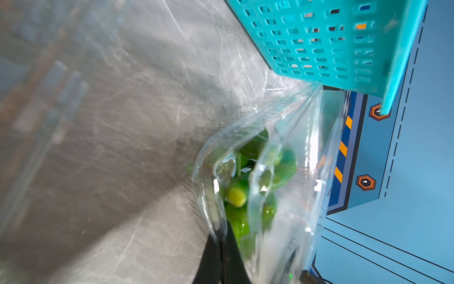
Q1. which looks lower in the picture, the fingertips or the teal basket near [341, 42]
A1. In the picture, the fingertips appear lower than the teal basket near [341, 42].

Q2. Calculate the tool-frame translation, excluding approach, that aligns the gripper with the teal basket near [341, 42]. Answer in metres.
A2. It's 0.080 metres right and 0.094 metres up.

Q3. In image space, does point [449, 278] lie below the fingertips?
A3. Yes.

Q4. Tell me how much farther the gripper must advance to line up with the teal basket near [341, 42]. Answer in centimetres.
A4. Close to 6.1 centimetres.

